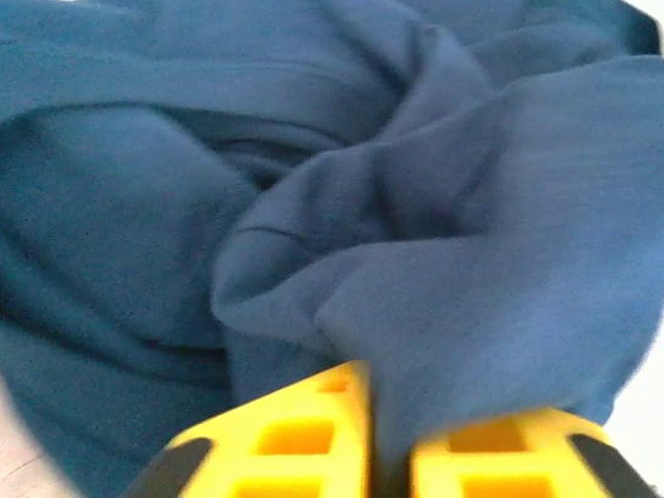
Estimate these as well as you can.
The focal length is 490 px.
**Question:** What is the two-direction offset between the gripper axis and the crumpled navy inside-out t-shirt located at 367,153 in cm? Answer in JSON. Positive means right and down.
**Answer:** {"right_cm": -0.6, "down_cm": -2.3}

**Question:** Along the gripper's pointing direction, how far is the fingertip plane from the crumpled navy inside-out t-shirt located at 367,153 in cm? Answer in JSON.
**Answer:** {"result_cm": 6.6}

